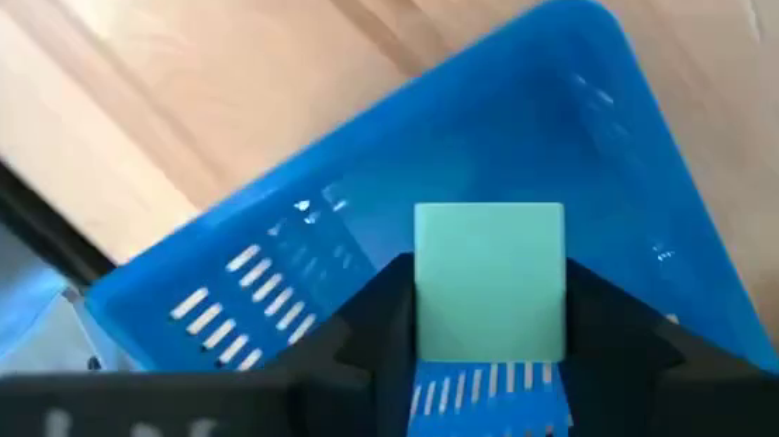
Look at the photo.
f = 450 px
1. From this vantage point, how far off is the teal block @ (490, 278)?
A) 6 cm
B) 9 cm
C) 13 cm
B) 9 cm
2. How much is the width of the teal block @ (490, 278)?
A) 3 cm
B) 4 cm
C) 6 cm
A) 3 cm
